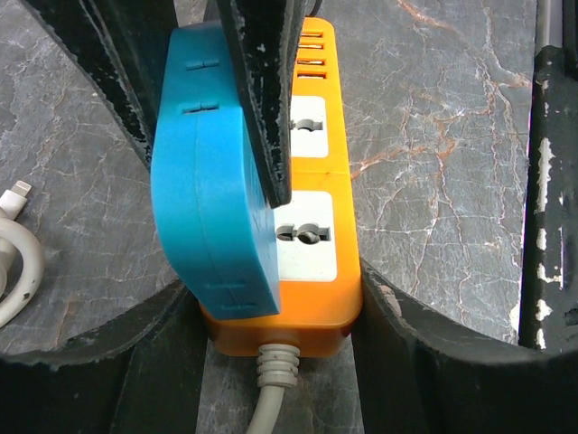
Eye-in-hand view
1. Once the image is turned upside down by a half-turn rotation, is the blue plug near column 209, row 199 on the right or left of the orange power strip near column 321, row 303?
Right.
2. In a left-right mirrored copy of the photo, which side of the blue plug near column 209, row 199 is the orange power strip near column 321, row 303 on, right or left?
Left.
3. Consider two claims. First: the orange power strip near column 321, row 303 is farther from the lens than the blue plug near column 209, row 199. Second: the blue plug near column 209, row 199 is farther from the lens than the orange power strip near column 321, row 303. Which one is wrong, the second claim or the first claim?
The second claim.
